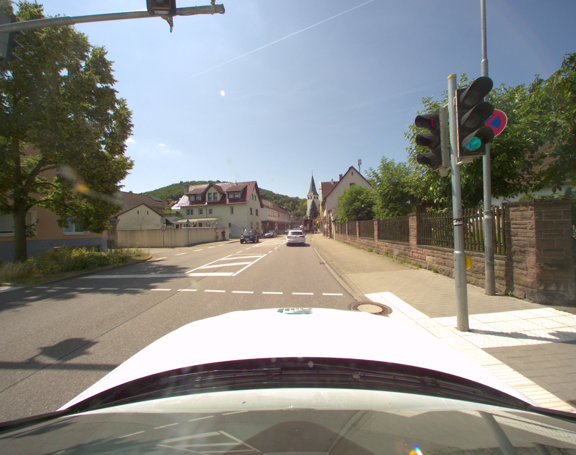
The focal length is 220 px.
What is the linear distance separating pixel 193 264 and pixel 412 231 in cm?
909

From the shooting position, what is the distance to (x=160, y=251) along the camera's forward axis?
1901 cm

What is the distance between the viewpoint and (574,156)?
6027 mm

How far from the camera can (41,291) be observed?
5552 mm

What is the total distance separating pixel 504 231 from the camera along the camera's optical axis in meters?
4.24

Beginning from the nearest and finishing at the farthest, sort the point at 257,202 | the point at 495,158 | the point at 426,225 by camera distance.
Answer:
1. the point at 495,158
2. the point at 426,225
3. the point at 257,202

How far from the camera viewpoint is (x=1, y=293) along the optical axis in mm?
5330

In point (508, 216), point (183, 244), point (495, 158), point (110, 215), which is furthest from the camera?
point (183, 244)

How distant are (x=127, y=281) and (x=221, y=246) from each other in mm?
15658

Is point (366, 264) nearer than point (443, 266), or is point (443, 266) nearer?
point (443, 266)

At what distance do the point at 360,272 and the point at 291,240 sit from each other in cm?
1234

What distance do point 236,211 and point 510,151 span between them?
40282 mm

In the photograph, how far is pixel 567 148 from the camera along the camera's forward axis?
6064 mm

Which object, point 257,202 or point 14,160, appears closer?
point 14,160

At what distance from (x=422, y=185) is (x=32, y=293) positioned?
1170cm

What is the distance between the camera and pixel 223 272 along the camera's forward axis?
7.58 m

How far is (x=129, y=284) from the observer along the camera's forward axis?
6.11 meters

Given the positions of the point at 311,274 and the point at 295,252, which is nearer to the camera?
the point at 311,274

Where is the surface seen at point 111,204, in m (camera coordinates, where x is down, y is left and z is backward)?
(-0.98, 8.20, -9.78)

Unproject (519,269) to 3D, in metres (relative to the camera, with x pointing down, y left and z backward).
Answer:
(0.80, -4.22, -4.00)

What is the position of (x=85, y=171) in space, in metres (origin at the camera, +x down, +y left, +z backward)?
(-2.10, 7.95, -8.30)

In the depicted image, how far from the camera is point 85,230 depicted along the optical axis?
13019 millimetres

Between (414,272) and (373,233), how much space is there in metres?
5.82
